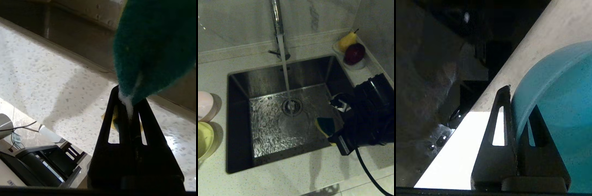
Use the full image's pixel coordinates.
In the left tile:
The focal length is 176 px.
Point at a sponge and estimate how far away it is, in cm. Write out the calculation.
Pixel: (163, 46)
Opposite edges: (122, 12), (184, 74)
Apparent span = sqrt((184 - 122)^2 + (74 - 12)^2) = 88 px
True span ≈ 4.6 cm
Depth = focal length * true span / apparent span = 176 * 4.6 / 88 = 9.2 cm
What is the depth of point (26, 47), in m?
0.197
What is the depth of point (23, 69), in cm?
21.1
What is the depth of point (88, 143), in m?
0.205
